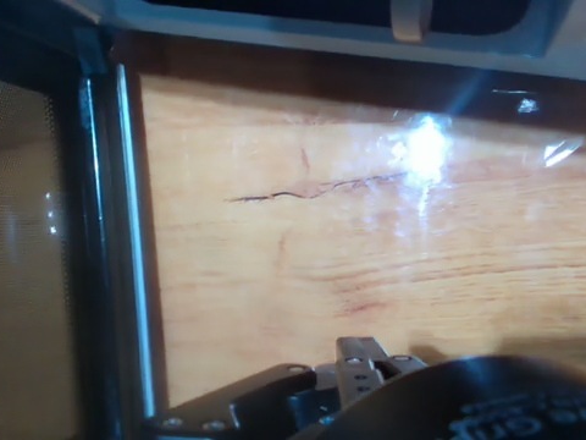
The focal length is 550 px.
the point at (210, 98) compared to the point at (543, 139), nearer ... the point at (543, 139)
depth to the point at (249, 97) ... 43 centimeters
camera-nearest of the point at (4, 373) and the point at (104, 212) ... the point at (4, 373)
the point at (45, 196) distance to camera ... 37 centimeters
